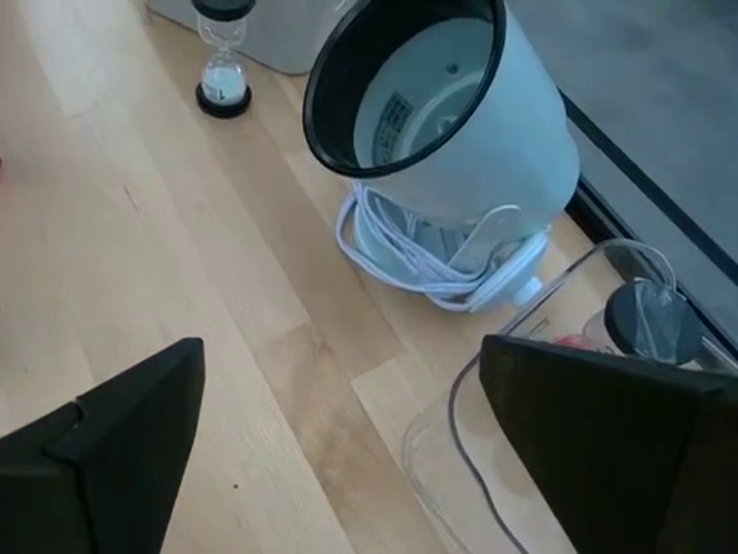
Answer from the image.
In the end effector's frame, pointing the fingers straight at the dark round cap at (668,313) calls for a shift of 17.6 centimeters to the right and 5.2 centimeters down.
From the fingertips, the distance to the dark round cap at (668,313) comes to 22.8 centimeters.
